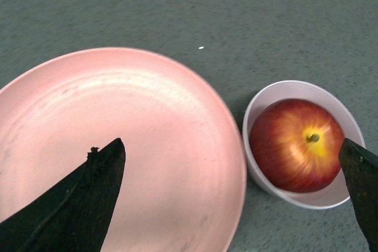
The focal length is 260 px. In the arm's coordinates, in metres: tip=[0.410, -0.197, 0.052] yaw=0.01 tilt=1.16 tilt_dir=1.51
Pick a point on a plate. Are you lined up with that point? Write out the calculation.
Plate: pixel (129, 124)
Where the gripper would land if it went straight down: (187, 220)
Error right in the image ≈ -0.061 m
Error up in the image ≈ 0.080 m
Image right, in the arm's axes = (cos(yaw), sin(yaw)) = (cos(0.01), sin(0.01)) = (1.000, 0.010)
Image up, in the arm's axes = (-sin(yaw), cos(yaw)) = (-0.010, 1.000)
Move = error right × image right + error up × image up = -0.061 × (1.000, 0.010) + 0.080 × (-0.010, 1.000) = (-0.062, 0.079) m
Goal = tip + move = (0.410, -0.197) + (-0.062, 0.079) = (0.348, -0.118) m
Distance to move = √((-0.062)² + 0.079²) = 0.100 m
Lined up (within 0.02 m)? 0.100 ≥ 0.02, so no
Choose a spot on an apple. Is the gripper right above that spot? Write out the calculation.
Apple: pixel (293, 143)
Where the gripper would land if it went straight down: (187, 220)
Error right in the image ≈ 0.073 m
Error up in the image ≈ 0.047 m
Image right, in the arm's axes = (cos(yaw), sin(yaw)) = (cos(0.01), sin(0.01)) = (1.000, 0.010)
Image up, in the arm's axes = (-sin(yaw), cos(yaw)) = (-0.010, 1.000)
Move = error right × image right + error up × image up = 0.073 × (1.000, 0.010) + 0.047 × (-0.010, 1.000) = (0.073, 0.048) m
Goal = tip + move = (0.410, -0.197) + (0.073, 0.048) = (0.483, -0.149) m
Distance to move = √(0.073² + 0.048²) = 0.087 m
Lined up (within 0.02 m)? 0.087 ≥ 0.02, so no
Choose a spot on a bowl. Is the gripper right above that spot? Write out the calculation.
Bowl: pixel (322, 200)
Where the gripper would land if it went straight down: (187, 220)
Error right in the image ≈ 0.108 m
Error up in the image ≈ 0.014 m
Image right, in the arm's axes = (cos(yaw), sin(yaw)) = (cos(0.01), sin(0.01)) = (1.000, 0.010)
Image up, in the arm's axes = (-sin(yaw), cos(yaw)) = (-0.010, 1.000)
Move = error right × image right + error up × image up = 0.108 × (1.000, 0.010) + 0.014 × (-0.010, 1.000) = (0.108, 0.015) m
Goal = tip + move = (0.410, -0.197) + (0.108, 0.015) = (0.518, -0.182) m
Distance to move = √(0.108² + 0.015²) = 0.109 m
Lined up (within 0.02 m)? 0.109 ≥ 0.02, so no
